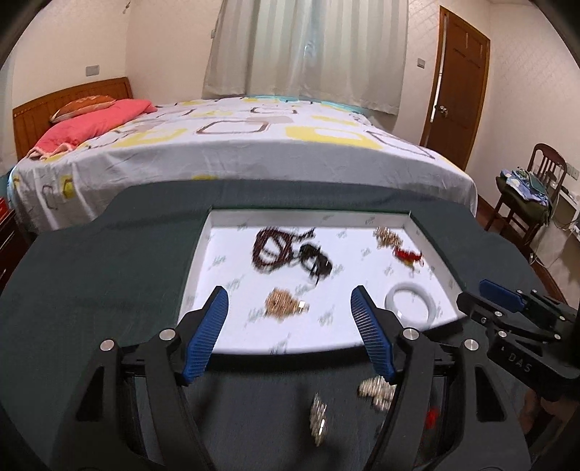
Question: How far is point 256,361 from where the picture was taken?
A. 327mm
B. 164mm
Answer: B. 164mm

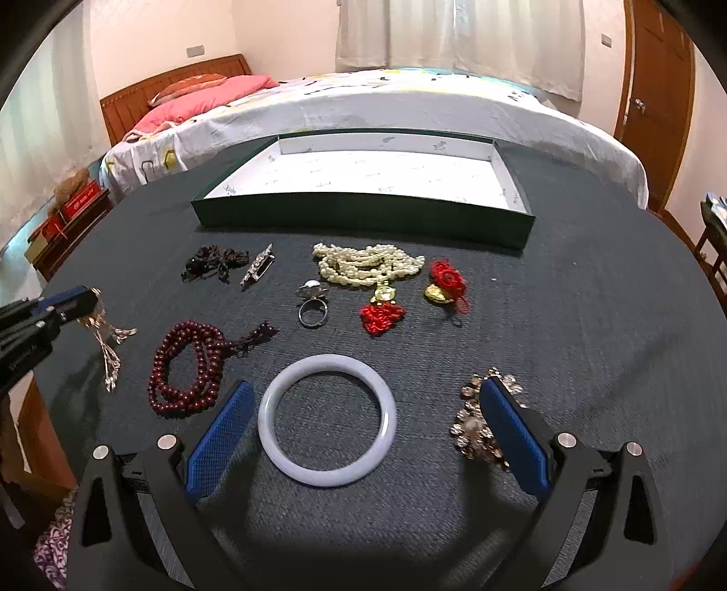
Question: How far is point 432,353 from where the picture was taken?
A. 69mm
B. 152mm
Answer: B. 152mm

